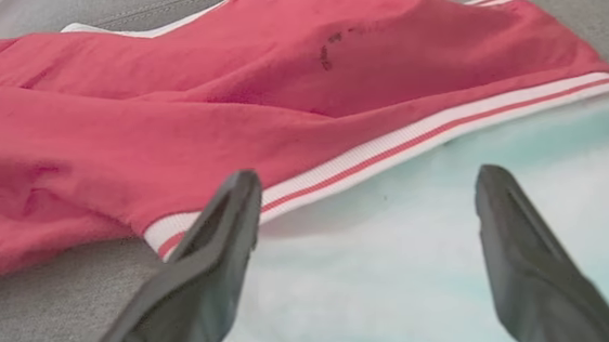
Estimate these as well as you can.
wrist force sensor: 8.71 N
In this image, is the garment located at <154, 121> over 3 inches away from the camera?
yes
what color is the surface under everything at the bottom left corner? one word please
gray
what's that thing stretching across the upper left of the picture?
it looks like a red piece of clothing with white and red striped trim.
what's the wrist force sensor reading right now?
the wrist force sensor is reading 8.71 N.
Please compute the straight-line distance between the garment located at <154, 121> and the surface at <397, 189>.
roughly 4 inches
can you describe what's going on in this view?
a red garment with striped white edging is spread out over a gray fabric surface, with a few small dark marks on it. next to it on the right is something pale white and teal. two dark gripper fingers reach in from the bottom, held wide apart.
